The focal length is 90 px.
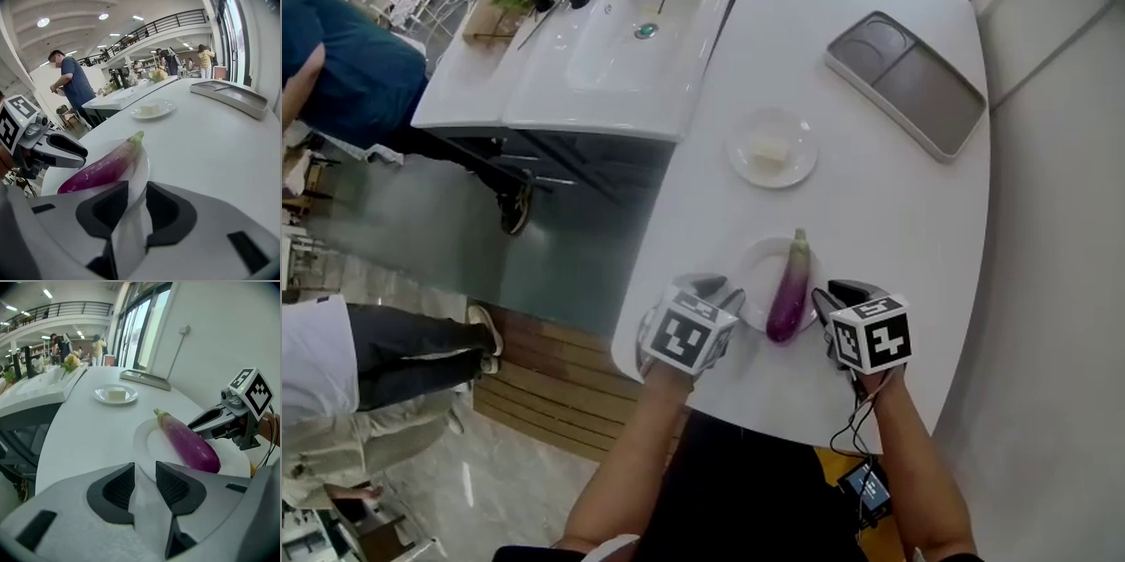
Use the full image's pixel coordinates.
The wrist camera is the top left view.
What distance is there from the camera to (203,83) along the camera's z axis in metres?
0.348

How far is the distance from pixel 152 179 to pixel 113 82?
1010mm

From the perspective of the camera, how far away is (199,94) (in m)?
0.302

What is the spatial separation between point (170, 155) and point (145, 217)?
0.347 feet

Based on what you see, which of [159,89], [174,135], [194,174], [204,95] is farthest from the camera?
[159,89]

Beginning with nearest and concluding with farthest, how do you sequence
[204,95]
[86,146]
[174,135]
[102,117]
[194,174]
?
[194,174] → [174,135] → [86,146] → [204,95] → [102,117]

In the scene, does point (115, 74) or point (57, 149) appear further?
point (115, 74)

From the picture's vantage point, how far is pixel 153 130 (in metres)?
0.210

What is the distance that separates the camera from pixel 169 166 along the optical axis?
13.2 cm

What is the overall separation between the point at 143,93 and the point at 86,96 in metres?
0.916

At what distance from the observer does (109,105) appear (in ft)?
1.411

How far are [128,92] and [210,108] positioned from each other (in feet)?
2.137

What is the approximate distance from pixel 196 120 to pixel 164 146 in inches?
4.53

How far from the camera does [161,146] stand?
16.7cm

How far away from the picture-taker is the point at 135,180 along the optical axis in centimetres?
13.3

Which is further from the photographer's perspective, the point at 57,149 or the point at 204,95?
the point at 204,95

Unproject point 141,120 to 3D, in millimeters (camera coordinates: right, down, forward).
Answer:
(4, -63, 266)

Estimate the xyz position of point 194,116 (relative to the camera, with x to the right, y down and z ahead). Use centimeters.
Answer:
(14.8, -6.5, 20.8)

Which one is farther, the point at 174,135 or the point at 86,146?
the point at 86,146

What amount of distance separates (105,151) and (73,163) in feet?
0.234

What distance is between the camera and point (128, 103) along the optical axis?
1.323 feet

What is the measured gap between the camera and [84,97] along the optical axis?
0.923 m

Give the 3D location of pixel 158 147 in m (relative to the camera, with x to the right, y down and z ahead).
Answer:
(0.036, 0.015, 0.168)
